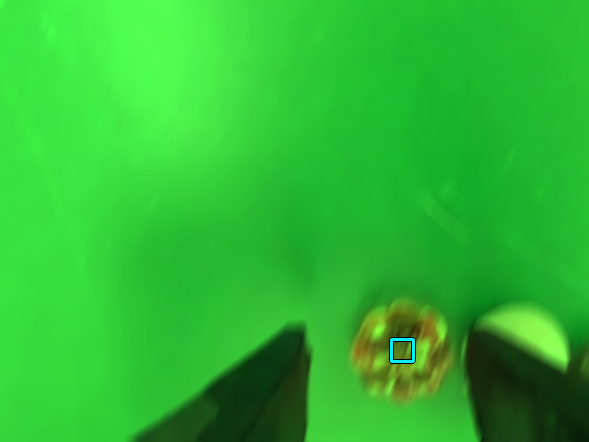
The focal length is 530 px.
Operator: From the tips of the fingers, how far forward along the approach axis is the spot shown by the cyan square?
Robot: Approx. 1.2 cm.
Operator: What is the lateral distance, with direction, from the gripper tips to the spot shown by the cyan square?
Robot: Right 0.5 cm.
